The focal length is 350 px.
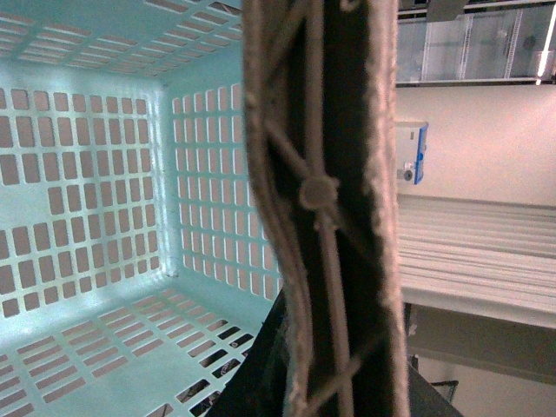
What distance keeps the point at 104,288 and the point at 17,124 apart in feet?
0.513

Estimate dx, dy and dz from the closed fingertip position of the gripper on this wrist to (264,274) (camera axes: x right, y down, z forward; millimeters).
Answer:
(-20, 30, 187)

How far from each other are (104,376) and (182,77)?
0.806 ft

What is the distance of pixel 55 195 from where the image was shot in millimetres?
281

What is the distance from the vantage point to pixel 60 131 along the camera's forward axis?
276 millimetres

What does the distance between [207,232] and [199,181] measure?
0.160ft

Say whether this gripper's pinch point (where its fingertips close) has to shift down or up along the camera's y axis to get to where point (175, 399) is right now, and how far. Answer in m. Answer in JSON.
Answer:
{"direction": "down", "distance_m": 0.102}

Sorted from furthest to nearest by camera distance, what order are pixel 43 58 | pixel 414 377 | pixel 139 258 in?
pixel 139 258 → pixel 43 58 → pixel 414 377

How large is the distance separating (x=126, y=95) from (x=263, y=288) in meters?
0.210

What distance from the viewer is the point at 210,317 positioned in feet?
1.021

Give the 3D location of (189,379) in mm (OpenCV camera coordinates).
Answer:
(-62, 118, 245)

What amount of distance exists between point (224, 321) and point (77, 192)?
0.168m

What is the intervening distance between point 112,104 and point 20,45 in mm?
84

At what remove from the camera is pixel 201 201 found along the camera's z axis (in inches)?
12.85

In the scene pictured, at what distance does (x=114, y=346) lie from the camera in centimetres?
27.5

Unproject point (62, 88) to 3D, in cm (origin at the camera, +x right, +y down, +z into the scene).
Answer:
(-16.9, -9.9, 27.1)

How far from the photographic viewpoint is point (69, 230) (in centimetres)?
29.4

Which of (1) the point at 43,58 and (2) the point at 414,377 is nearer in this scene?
(2) the point at 414,377

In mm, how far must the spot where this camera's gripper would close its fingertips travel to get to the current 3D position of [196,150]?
243

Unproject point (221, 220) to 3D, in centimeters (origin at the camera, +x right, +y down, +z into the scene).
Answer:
(-5.0, 0.6, 31.3)

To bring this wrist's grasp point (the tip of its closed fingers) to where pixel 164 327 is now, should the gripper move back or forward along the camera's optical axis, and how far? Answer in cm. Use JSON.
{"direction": "forward", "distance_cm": 19.6}

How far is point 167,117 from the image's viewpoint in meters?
0.330

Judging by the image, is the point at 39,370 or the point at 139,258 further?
the point at 139,258

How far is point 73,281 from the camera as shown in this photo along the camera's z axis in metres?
0.303

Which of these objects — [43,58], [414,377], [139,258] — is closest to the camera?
[414,377]

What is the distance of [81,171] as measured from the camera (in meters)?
0.293
